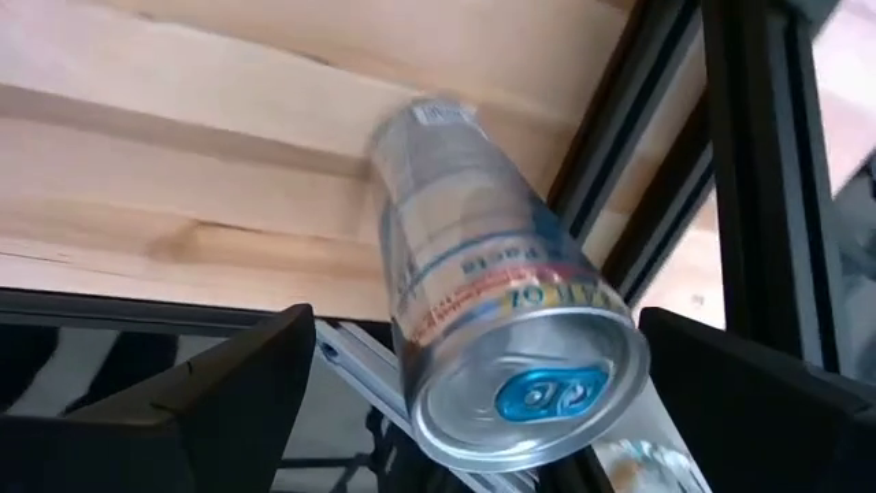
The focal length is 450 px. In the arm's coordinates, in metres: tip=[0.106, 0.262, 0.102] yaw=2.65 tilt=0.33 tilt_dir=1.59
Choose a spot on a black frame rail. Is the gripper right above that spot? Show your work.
Black frame rail: pixel (746, 151)
Going straight down, the gripper lands at: (489, 322)
Error right in the image ≈ 0.082 m
Error up in the image ≈ 0.026 m
Image right, in the arm's axes = (cos(yaw), sin(yaw)) = (cos(2.65), sin(2.65)) = (-0.882, 0.472)
Image up, in the arm's axes = (-sin(yaw), cos(yaw)) = (-0.472, -0.882)
Move = error right × image right + error up × image up = 0.082 × (-0.882, 0.472) + 0.026 × (-0.472, -0.882) = (-0.085, 0.016) m
Target = tip + move = (0.106, 0.262) + (-0.085, 0.016) = (0.021, 0.278) m
Length of the move = √((-0.085)² + 0.016²) = 0.086 m
Lined up (within 0.02 m)? 0.086 ≥ 0.02, so no
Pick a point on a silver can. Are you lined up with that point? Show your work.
Silver can: pixel (500, 308)
Going straight down, the gripper lands at: (489, 322)
Error right in the image ≈ -0.002 m
Error up in the image ≈ 0.017 m
Image right, in the arm's axes = (cos(yaw), sin(yaw)) = (cos(2.65), sin(2.65)) = (-0.882, 0.472)
Image up, in the arm's axes = (-sin(yaw), cos(yaw)) = (-0.472, -0.882)
Move = error right × image right + error up × image up = -0.002 × (-0.882, 0.472) + 0.017 × (-0.472, -0.882) = (-0.006, -0.016) m
Target = tip + move = (0.106, 0.262) + (-0.006, -0.016) = (0.100, 0.246) m
Length of the move = √((-0.006)² + (-0.016)²) = 0.017 m
Lined up (within 0.02 m)? 0.017 < 0.02, so yes
